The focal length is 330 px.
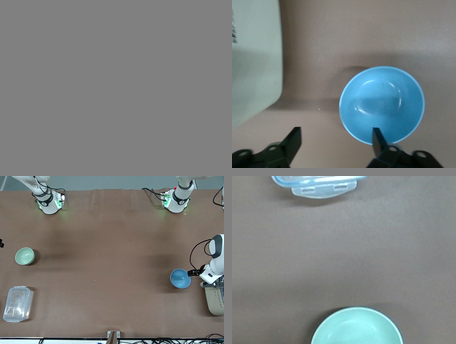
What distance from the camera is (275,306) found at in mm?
496

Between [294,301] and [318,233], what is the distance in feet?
0.354

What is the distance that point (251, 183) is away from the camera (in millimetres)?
479

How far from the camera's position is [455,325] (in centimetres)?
51.3

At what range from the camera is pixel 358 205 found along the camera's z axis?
492 mm

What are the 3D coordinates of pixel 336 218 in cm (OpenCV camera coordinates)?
(-1.1, -6.0, 49.1)

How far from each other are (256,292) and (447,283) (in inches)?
11.42

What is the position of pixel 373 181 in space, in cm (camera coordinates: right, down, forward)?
(4.1, -11.0, 49.1)

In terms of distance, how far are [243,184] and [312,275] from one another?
16.3 cm

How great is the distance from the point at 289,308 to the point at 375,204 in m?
0.199

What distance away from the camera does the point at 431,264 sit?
50.5 cm

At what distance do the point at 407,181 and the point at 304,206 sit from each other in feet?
0.498

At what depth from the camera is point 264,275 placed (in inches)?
19.29

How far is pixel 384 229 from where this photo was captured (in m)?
0.496

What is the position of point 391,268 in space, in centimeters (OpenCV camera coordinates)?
(7.0, 1.4, 50.3)

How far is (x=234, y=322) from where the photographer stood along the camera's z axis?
1.612 feet

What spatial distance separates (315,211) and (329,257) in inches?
2.76

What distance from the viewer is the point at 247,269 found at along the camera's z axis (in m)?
0.487
